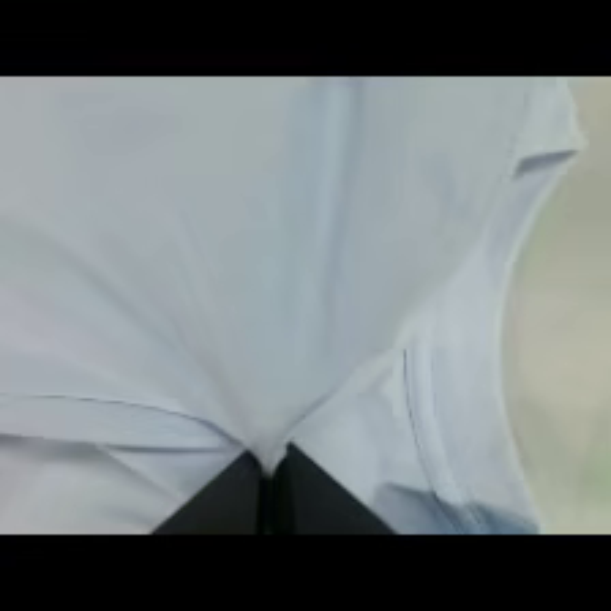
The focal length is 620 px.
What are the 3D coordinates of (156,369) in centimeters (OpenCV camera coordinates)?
(-4.0, 1.1, 23.1)

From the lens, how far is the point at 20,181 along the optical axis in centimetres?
22.0

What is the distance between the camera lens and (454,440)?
22.1cm

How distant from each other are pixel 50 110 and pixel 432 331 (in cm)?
15.1

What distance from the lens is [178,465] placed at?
240 mm

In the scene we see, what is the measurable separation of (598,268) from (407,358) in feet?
0.220

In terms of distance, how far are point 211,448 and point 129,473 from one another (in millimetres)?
34

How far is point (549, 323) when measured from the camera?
21.1 centimetres

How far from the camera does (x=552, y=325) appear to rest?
0.211m

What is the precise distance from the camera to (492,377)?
0.216 metres

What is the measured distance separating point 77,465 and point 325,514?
0.433 ft

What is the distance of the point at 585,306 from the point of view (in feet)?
0.683

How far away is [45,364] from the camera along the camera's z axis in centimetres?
23.4

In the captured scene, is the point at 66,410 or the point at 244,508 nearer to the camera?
the point at 244,508

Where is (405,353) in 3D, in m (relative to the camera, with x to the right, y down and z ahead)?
(0.049, 0.005, 0.218)

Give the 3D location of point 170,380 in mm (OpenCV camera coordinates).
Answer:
(-35, 15, 231)

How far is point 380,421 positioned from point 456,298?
2.00 inches

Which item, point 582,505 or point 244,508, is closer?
point 244,508

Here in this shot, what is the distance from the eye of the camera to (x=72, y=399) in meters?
0.235

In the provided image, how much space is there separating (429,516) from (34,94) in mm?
205
